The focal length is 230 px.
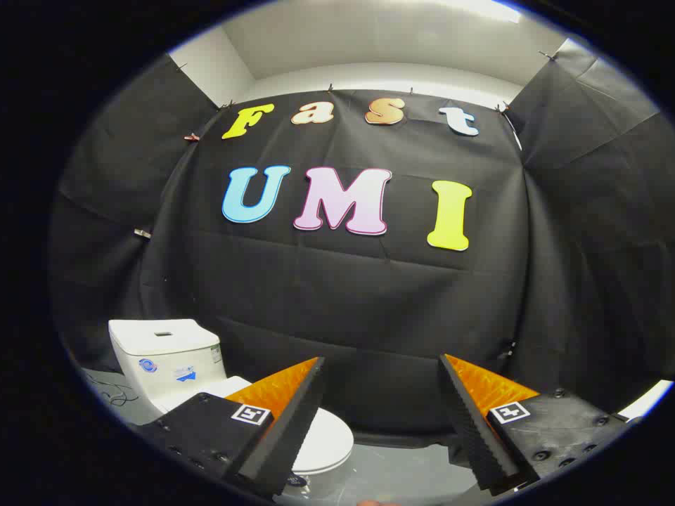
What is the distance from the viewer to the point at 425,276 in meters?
0.755

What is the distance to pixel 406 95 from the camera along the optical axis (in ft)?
3.196

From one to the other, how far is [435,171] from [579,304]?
2.663 feet

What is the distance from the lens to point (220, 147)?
116.1cm

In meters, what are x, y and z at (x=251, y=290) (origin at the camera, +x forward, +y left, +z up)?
(0.886, 0.357, -0.168)

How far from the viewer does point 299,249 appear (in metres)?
0.877

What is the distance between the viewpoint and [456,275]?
73.2 centimetres

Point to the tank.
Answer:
(164, 351)

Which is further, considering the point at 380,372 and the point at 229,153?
the point at 229,153

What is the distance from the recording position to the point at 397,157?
88.2 cm

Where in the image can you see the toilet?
(224, 393)

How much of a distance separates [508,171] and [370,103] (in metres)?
0.824

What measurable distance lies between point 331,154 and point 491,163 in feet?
2.382

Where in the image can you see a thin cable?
(112, 400)

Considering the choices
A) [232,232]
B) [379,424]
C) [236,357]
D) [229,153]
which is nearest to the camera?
[379,424]

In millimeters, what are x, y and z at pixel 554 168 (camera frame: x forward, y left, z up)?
(554, -838, 423)

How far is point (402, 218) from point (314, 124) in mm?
779

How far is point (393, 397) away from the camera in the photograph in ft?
2.239

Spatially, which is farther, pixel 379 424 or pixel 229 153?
pixel 229 153

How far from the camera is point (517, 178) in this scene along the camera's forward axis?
745mm
